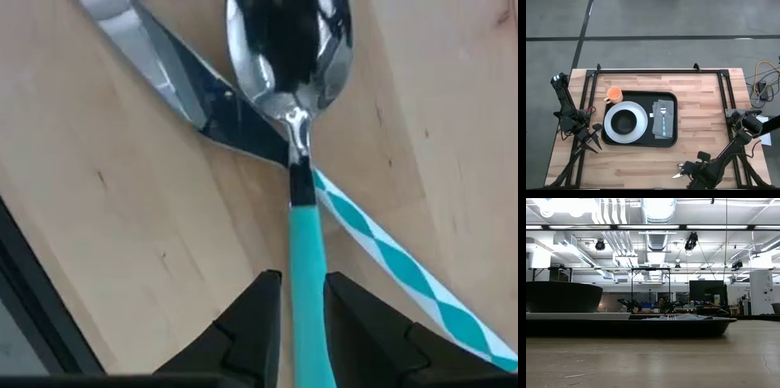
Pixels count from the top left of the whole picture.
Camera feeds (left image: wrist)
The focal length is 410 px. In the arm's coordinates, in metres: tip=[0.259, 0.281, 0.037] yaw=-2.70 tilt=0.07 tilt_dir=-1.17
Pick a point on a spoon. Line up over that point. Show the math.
Spoon: at (292, 75)
Where the gripper would land: (305, 255)
Offset right in the picture ≈ -0.006 m
Offset up in the picture ≈ 0.056 m
Picture right, in the arm's axes = (cos(yaw), sin(yaw)) = (cos(-2.70), sin(-2.70)) = (-0.904, -0.427)
Picture up, in the arm's axes = (-sin(yaw), cos(yaw)) = (0.427, -0.904)
Move = offset right · picture right + offset up · picture up = -0.006 · (-0.904, -0.427) + 0.056 · (0.427, -0.904) = (0.029, -0.048) m
Goal = tip + move = (0.259, 0.281) + (0.029, -0.048) = (0.288, 0.233) m
Distance to move = √(0.029² + (-0.048)²) = 0.056 m
Lined up before moving (within 0.02 m)? 0.056 ≥ 0.02, so no
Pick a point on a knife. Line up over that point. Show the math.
Knife: at (348, 214)
Where the gripper would land: (305, 255)
Offset right in the picture ≈ 0.015 m
Offset up in the picture ≈ 0.012 m
Picture right, in the arm's axes = (cos(yaw), sin(yaw)) = (cos(-2.70), sin(-2.70)) = (-0.904, -0.427)
Picture up, in the arm's axes = (-sin(yaw), cos(yaw)) = (0.427, -0.904)
Move = offset right · picture right + offset up · picture up = 0.015 · (-0.904, -0.427) + 0.012 · (0.427, -0.904) = (-0.008, -0.017) m
Goal = tip + move = (0.259, 0.281) + (-0.008, -0.017) = (0.251, 0.264) m
Distance to move = √((-0.008)² + (-0.017)²) = 0.019 m
Lined up before moving (within 0.02 m)? 0.019 < 0.02, so yes
